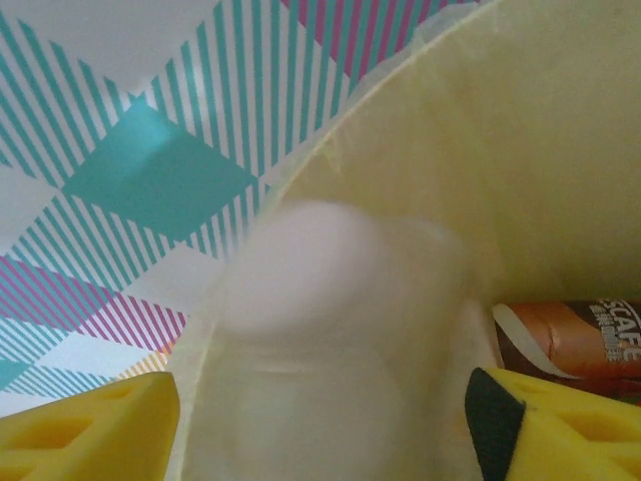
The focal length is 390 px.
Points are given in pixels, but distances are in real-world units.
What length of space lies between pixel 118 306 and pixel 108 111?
0.206 meters

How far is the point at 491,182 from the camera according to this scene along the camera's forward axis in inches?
6.56

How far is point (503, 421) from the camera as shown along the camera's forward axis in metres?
0.076

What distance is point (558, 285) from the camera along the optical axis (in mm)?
242

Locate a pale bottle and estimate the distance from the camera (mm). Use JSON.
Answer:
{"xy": [321, 301], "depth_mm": 160}

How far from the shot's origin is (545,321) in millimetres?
234

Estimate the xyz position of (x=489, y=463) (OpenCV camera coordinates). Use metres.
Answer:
(0.037, 0.047, 0.083)

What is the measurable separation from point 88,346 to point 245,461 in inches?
13.08

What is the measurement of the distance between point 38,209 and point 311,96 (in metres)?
0.191

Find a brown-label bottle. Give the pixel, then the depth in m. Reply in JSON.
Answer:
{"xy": [571, 346], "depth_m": 0.224}

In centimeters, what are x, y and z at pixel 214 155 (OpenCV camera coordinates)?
(-6.3, -5.3, 24.4)

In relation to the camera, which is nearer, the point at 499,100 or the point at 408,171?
the point at 499,100

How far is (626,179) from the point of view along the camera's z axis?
159 millimetres

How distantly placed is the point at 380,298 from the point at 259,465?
0.085 metres

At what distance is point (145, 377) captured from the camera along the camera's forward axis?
0.277ft

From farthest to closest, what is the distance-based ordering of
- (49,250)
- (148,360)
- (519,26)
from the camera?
(148,360) > (49,250) > (519,26)

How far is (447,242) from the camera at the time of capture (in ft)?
0.638

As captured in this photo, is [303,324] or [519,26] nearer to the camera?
[519,26]

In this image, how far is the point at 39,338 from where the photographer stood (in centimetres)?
37.7
